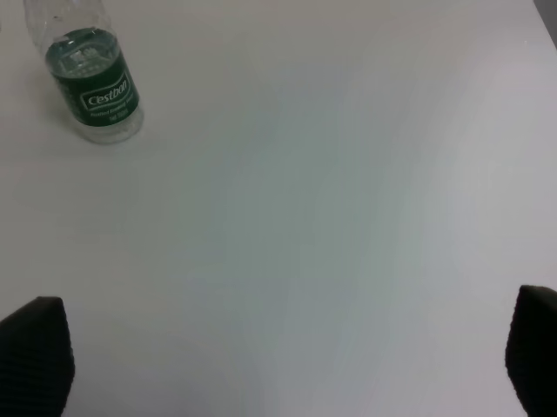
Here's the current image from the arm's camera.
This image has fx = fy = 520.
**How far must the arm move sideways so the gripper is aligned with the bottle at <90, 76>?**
13.5 cm left

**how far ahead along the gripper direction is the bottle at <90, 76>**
28.3 cm

